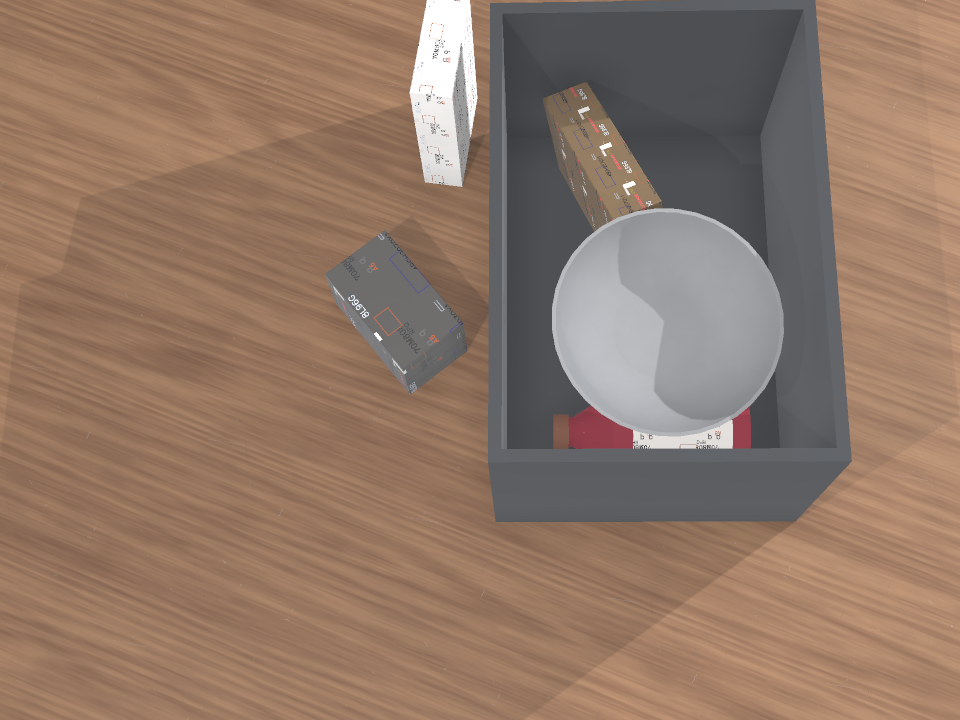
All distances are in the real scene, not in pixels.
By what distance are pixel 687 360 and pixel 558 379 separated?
17.8 centimetres

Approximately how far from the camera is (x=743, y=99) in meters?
1.233

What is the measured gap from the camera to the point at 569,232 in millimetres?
1276

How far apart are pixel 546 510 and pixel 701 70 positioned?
402 mm

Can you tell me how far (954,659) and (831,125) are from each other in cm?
50.3

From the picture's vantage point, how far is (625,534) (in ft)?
3.903

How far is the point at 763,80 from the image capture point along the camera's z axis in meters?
1.201

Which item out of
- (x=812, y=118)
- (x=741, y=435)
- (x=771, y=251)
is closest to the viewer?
(x=812, y=118)

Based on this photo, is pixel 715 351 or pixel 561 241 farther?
pixel 561 241

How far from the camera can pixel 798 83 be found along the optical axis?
1.115 meters

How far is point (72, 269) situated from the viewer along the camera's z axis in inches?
50.60

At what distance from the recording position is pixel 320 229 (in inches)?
50.74

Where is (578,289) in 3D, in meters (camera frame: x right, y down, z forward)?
(0.077, -0.055, 1.070)

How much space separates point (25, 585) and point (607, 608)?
1.660 feet

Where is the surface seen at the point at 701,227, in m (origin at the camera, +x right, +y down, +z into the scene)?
(0.173, -0.103, 1.069)

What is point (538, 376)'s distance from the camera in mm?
1233

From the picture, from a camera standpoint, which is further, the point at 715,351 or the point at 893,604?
the point at 893,604
